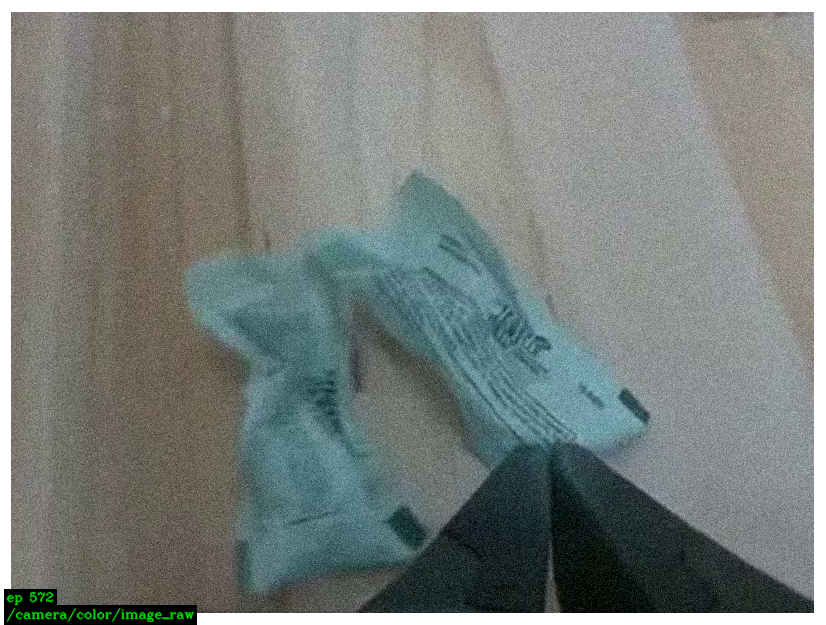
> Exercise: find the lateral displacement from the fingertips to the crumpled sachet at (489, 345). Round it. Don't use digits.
left: one centimetre
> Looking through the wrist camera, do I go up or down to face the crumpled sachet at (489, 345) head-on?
up
